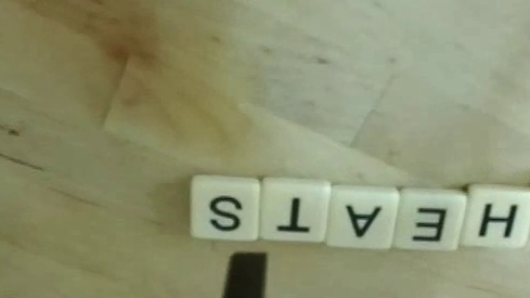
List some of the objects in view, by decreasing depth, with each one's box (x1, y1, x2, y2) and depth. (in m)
white letter tile: [395, 189, 468, 251]; 0.220 m
white letter tile: [326, 185, 400, 249]; 0.219 m
white letter tile: [261, 178, 332, 243]; 0.217 m
white letter tile: [191, 176, 261, 242]; 0.217 m

